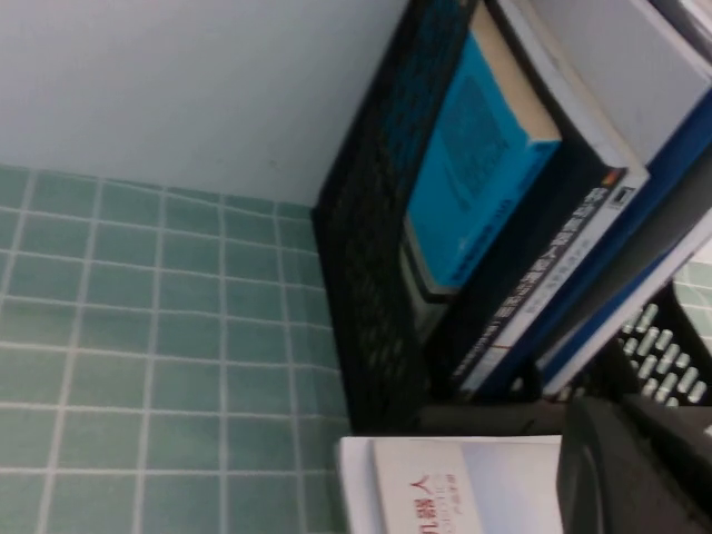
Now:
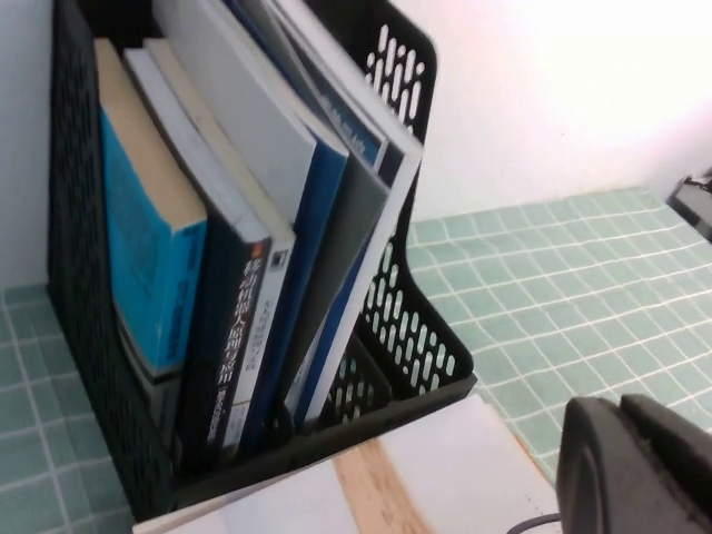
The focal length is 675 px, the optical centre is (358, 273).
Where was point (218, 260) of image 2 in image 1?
[556, 184]
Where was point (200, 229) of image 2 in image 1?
[549, 150]
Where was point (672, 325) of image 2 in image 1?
out of view
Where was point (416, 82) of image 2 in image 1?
out of view
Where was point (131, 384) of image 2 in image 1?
[400, 298]
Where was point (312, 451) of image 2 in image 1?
[548, 423]
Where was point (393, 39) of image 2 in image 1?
out of view
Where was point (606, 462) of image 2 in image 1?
on the gripper
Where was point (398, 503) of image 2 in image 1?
hidden
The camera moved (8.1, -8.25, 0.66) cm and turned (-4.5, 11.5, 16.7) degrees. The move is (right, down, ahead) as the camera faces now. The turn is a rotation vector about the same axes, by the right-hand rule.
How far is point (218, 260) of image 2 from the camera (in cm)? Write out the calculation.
Same point in image 1: (556, 184)
Lens distortion: small
Corrected for the turn = (556, 184) rotated by (4.5, -11.5, -16.7) degrees = (379, 101)
Shift in x = 379 - 218 = 161 px
Pixels from centre = 379 - 358 = 21 px
Depth = (focal length · move right - pixels from centre · move ahead) / shift = (675 · 8.1 - 21 · 0.66) / 161 = (5467.5 - 13.86) / 161 = 5453.64 / 161 = 33.9 cm
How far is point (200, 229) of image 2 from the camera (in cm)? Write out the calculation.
Same point in image 1: (549, 150)
Lens distortion: small
Corrected for the turn = (549, 150) rotated by (4.5, -11.5, -16.7) degrees = (363, 69)
Shift in x = 363 - 200 = 163 px
Pixels from centre = 363 - 358 = 5 px
Depth = (focal length · move right - pixels from centre · move ahead) / shift = (675 · 8.1 - 5 · 0.66) / 163 = (5467.5 - 3.3) / 163 = 5464.2 / 163 = 33.5 cm
